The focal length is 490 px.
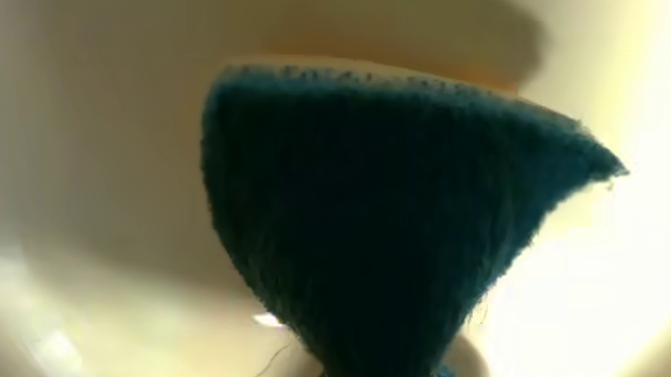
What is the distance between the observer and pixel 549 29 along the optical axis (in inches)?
3.49

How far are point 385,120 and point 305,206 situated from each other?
17 millimetres

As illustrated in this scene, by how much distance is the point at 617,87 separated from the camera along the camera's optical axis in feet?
0.312

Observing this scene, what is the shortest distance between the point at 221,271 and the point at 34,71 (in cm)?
4.5

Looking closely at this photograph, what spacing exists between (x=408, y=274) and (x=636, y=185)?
0.219 feet

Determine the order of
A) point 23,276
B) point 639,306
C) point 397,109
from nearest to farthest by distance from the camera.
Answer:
point 397,109 < point 23,276 < point 639,306

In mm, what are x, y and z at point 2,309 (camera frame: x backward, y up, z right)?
(-97, -23, -63)

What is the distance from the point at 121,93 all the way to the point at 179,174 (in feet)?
0.053

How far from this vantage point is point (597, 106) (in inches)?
3.78

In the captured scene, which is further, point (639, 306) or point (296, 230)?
point (639, 306)

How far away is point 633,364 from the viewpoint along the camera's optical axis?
12.4 centimetres

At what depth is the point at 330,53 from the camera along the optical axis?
88 millimetres

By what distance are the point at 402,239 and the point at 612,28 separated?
6.0 centimetres

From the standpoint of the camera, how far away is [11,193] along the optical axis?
0.089m

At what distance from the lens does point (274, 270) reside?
0.075 m

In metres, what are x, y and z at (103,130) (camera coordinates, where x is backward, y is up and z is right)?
(-0.085, 0.009, -0.038)

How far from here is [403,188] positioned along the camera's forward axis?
7.1 centimetres

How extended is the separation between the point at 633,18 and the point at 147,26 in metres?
0.087

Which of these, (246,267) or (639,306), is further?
(639,306)

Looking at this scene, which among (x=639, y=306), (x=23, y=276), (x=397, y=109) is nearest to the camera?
(x=397, y=109)

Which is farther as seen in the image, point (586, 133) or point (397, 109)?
point (586, 133)

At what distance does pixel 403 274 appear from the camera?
7.3cm

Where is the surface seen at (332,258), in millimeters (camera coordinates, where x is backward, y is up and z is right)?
(-73, -10, 0)
